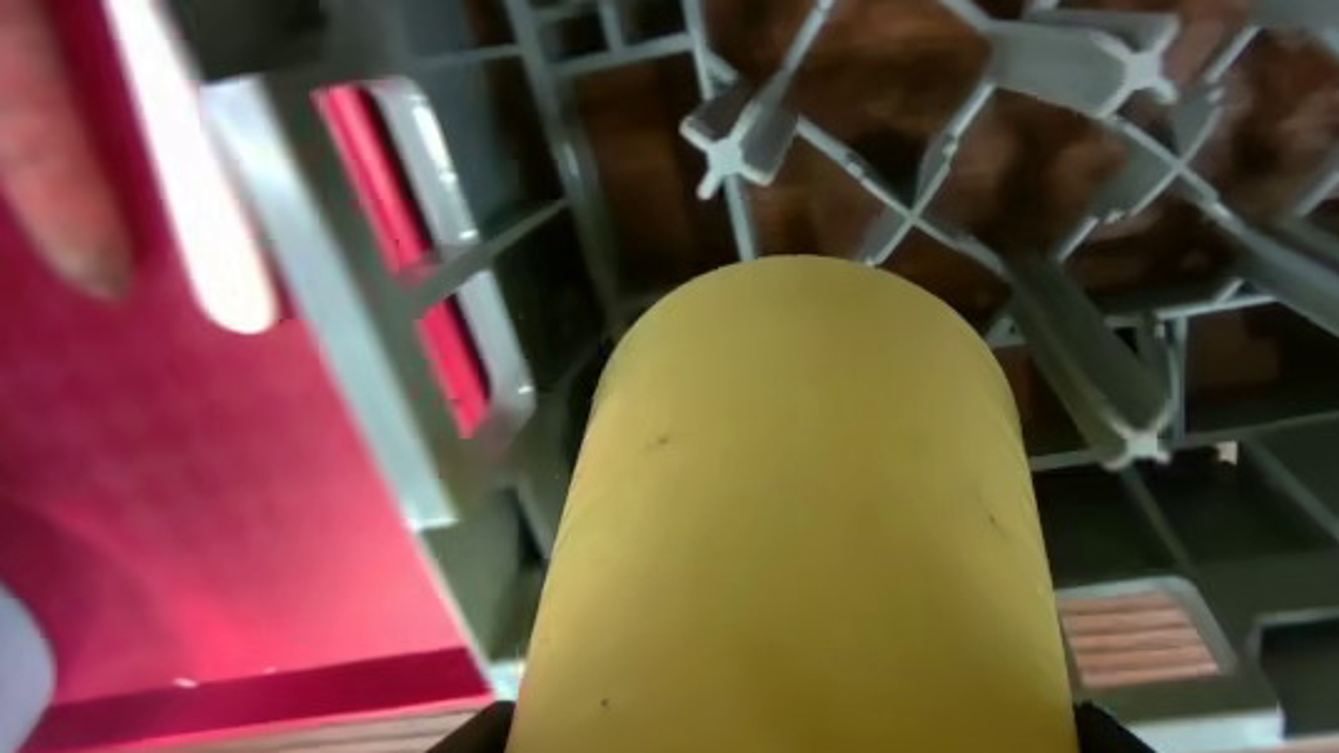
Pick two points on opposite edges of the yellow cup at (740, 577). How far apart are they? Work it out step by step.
Actual size ≈ 5.5 cm
Opposite edges: (547, 577), (1048, 577)
Size in the image = 1048 − 547 = 501 px
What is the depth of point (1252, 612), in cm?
15.6
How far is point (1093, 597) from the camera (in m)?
0.175
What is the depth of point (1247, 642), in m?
0.150
